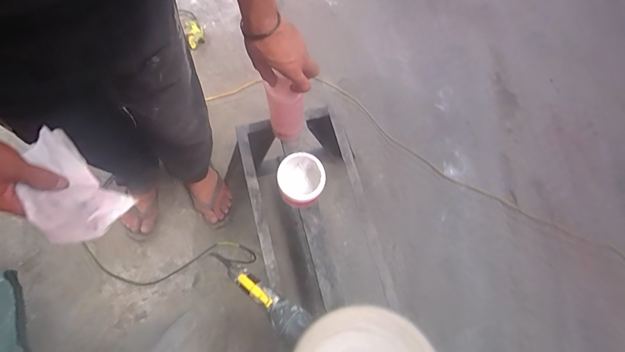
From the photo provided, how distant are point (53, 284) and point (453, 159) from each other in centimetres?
127.1

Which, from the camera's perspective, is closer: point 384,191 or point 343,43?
point 384,191

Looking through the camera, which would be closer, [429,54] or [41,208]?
[41,208]

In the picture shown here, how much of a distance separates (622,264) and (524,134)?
471 millimetres

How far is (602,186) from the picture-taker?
1.121 meters

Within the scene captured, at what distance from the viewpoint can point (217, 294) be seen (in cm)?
104.1

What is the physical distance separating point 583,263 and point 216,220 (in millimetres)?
1102

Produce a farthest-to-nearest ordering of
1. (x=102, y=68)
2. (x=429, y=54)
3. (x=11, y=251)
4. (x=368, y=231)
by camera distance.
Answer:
(x=429, y=54), (x=11, y=251), (x=368, y=231), (x=102, y=68)

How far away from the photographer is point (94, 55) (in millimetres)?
472

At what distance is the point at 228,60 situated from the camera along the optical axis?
1.280 m

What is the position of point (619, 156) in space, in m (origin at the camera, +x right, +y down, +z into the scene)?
(1.017, -0.065, 1.165)

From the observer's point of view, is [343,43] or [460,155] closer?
[460,155]

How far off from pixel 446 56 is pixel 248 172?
908 millimetres

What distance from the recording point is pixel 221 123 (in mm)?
1214

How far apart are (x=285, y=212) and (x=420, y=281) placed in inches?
18.08

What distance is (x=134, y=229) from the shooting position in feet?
3.424

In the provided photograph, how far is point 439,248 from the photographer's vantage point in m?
1.084

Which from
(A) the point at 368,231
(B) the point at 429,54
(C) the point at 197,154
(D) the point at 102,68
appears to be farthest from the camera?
(B) the point at 429,54

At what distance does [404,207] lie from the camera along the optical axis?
3.686 ft

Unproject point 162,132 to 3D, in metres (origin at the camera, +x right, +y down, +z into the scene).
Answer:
(-0.290, -0.084, 0.684)

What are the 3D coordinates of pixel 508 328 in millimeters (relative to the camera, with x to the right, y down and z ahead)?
(540, 422, 969)

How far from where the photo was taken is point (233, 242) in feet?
3.555

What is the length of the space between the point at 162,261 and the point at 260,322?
13.52 inches
